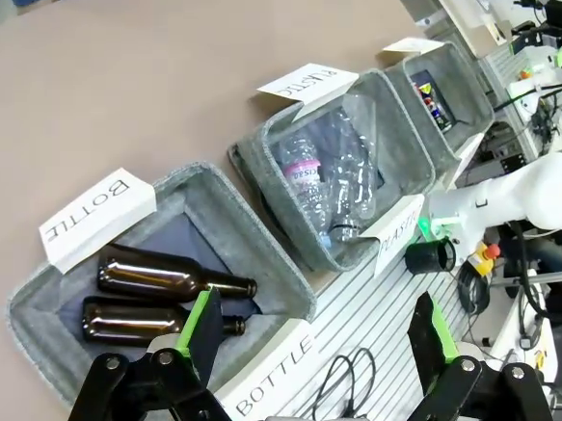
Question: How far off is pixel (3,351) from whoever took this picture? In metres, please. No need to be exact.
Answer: 0.30 metres

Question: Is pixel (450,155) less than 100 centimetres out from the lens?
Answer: yes

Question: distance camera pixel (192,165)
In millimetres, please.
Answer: 369 millimetres

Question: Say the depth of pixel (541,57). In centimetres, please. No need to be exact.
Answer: 192 centimetres

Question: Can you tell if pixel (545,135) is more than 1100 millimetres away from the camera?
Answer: yes

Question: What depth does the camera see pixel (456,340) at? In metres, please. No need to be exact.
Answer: 0.88 metres

